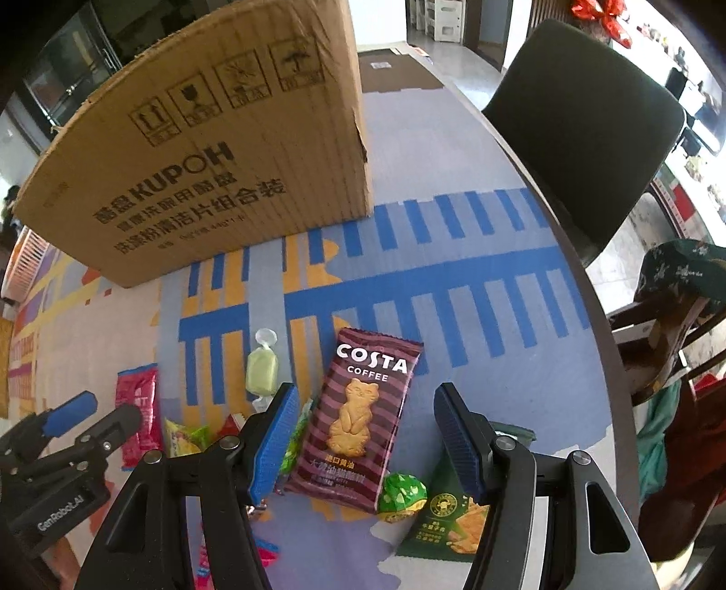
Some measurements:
[request] Depth to the dark green cracker pack at [456, 522], please.
[reply] 4.3 in
[request] What's the distance between the green foil candy at [402, 493] and pixel [539, 317]?
[reply] 5.0 in
[request] How much distance separates the camera from pixel [582, 281]?
[reply] 6.0 in
[request] How far from the camera would you say pixel [600, 281] is?
[reply] 34.7 in
[request] How much further from the camera does pixel [406, 136] appear to be than the maroon Costa cookie pack at [359, 420]?
[reply] 3.4 in
[request] In this picture, how far from the camera is the green foil candy at [402, 493]?
[reply] 4.2 in
